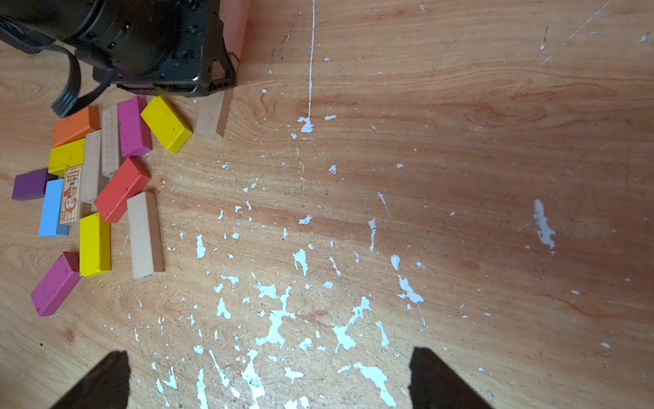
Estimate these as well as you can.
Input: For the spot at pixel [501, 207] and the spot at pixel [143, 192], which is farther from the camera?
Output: The spot at pixel [143, 192]
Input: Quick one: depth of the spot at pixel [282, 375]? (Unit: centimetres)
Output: Roughly 24.7 centimetres
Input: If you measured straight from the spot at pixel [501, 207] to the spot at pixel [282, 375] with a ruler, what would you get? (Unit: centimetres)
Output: Roughly 19.1 centimetres
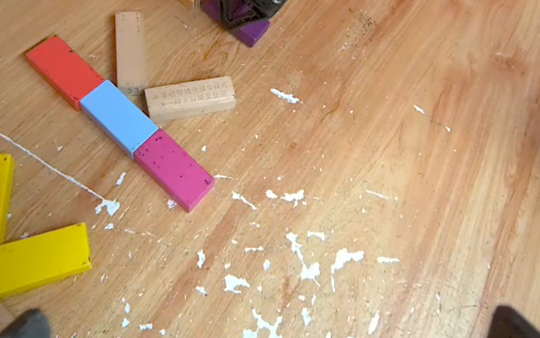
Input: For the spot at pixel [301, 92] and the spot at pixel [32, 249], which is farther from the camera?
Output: The spot at pixel [301, 92]
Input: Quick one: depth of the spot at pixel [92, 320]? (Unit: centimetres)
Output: Roughly 31.0 centimetres
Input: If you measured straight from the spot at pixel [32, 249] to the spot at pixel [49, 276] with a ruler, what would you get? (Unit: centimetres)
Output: Roughly 2.1 centimetres
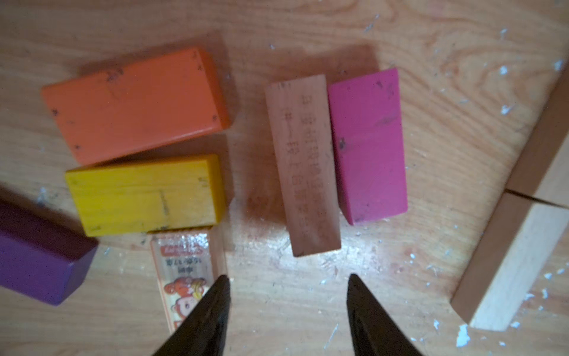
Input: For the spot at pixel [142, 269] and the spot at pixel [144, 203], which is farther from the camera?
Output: The spot at pixel [142, 269]
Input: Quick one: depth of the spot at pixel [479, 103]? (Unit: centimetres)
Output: Roughly 9.6 centimetres
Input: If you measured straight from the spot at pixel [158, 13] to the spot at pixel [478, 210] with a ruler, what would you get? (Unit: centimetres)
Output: Roughly 18.2 centimetres
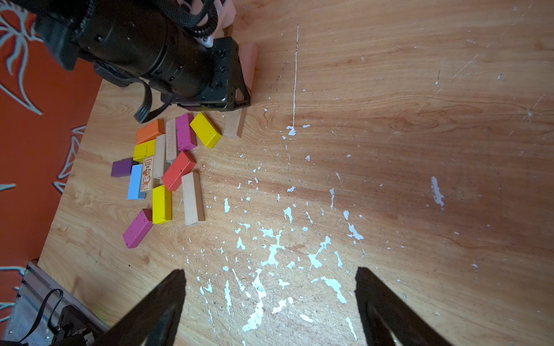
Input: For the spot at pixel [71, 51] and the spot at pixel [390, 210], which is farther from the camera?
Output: The spot at pixel [390, 210]
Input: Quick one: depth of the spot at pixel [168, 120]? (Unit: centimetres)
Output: Roughly 38.7 centimetres
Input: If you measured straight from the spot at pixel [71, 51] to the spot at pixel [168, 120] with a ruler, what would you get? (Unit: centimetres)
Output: Roughly 25.8 centimetres
